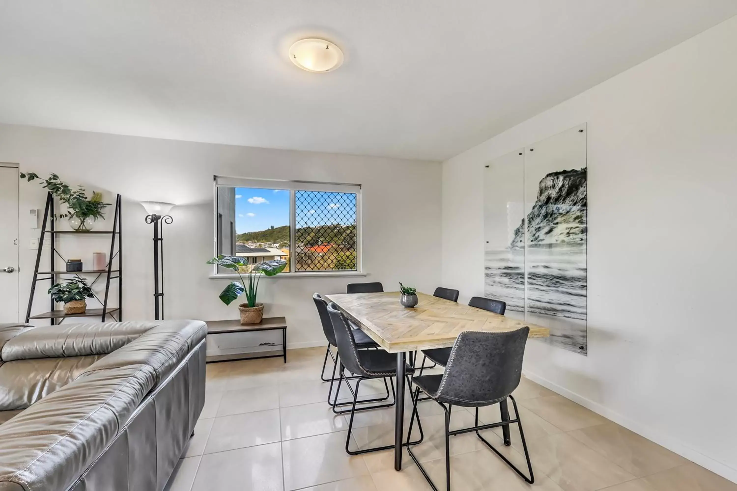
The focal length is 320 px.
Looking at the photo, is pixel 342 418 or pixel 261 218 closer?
pixel 342 418

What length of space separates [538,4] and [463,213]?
8.32ft

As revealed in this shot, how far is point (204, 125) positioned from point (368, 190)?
77.2 inches

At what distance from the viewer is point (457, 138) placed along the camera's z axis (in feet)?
11.4

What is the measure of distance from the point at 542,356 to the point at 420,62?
2.65 m

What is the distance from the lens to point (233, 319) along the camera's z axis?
364 centimetres

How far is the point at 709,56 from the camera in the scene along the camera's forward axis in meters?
1.77

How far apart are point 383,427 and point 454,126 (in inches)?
107

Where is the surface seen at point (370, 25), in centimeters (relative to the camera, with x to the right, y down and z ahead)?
(1, -119, 171)

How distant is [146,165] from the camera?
11.2 ft

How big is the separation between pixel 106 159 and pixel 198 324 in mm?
2524

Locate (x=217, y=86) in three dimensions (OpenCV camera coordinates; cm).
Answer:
(-111, -118, 233)

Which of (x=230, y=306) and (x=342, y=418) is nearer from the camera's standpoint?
(x=342, y=418)

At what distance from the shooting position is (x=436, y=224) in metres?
4.40

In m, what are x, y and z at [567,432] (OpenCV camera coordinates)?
(1.33, 1.25, 2.11)

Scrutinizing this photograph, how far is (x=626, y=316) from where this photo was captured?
2176 mm

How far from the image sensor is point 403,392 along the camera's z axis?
1.72 meters

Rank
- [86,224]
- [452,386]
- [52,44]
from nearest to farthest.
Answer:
[452,386] < [52,44] < [86,224]

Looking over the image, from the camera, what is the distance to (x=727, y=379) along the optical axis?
1.71 m

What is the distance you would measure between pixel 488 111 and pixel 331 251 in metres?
2.39

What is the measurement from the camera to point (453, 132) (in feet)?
10.8

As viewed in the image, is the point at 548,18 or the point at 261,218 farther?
the point at 261,218

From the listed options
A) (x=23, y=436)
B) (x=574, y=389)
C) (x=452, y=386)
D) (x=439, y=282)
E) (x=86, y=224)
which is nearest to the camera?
(x=23, y=436)
